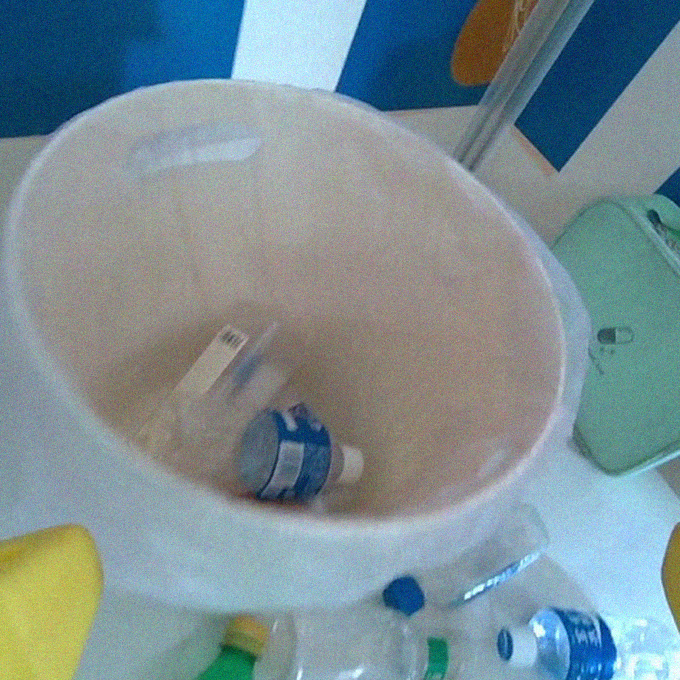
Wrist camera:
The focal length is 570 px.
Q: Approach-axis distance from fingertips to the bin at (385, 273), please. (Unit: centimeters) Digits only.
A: 32.3
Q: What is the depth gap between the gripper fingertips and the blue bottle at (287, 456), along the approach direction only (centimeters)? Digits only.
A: 24.6
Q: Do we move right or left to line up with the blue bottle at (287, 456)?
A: left
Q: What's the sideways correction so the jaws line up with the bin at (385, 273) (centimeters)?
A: right: 0.6
